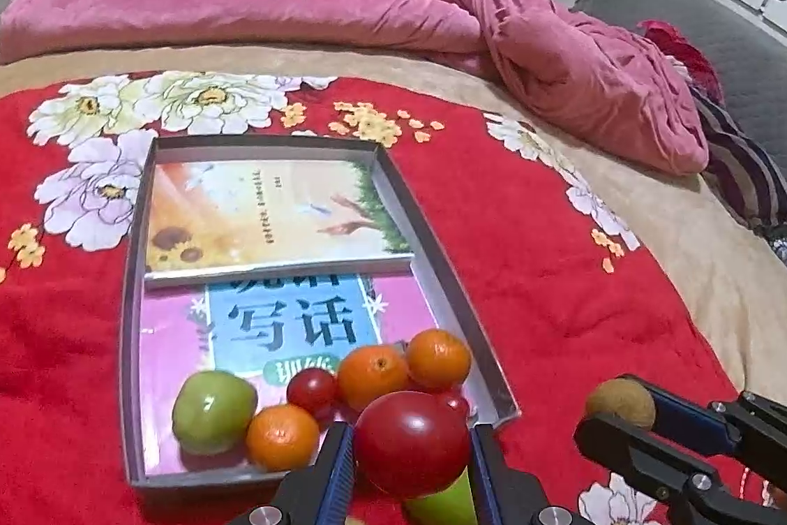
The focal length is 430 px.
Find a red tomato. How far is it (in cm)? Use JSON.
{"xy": [410, 440], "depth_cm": 10.8}
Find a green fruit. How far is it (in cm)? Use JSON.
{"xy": [213, 412], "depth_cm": 19.1}
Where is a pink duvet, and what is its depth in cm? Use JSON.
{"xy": [441, 2], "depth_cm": 68.1}
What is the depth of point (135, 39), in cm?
45.4
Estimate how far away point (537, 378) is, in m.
0.32
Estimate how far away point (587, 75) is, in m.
0.59
